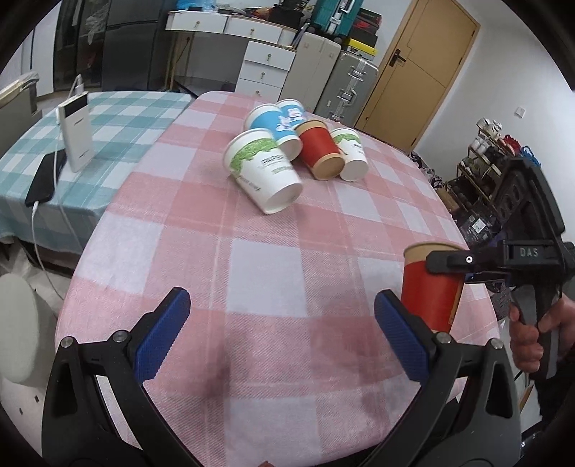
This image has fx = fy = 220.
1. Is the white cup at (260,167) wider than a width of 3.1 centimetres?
Yes.
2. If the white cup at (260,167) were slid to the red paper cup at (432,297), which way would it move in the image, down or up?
Down.
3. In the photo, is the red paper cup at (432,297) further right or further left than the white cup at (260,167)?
Right.
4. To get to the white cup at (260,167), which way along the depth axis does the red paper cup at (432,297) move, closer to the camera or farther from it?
Farther.
